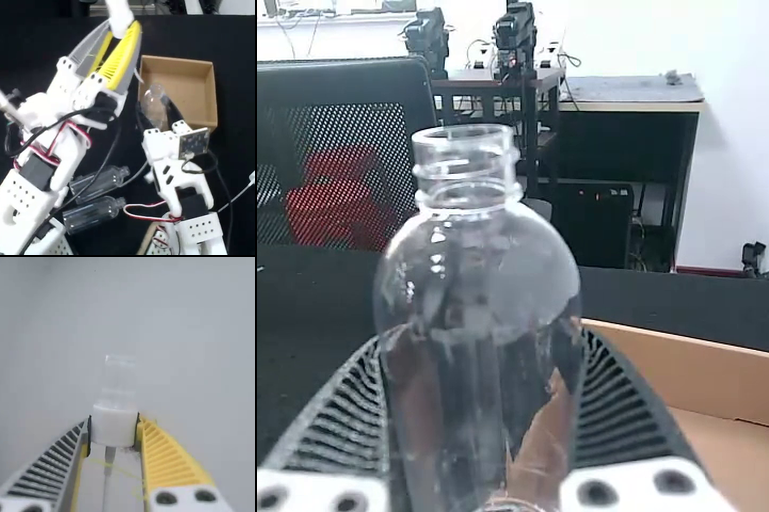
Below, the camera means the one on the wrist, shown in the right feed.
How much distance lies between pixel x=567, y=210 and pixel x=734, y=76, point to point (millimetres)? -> 642 mm
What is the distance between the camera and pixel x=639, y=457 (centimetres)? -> 8.7 cm
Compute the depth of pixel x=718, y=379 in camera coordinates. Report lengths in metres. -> 0.276 m
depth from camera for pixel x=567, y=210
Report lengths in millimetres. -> 1592 mm
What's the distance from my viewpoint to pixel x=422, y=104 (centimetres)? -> 51.3 cm
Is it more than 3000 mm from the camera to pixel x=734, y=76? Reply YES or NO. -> NO
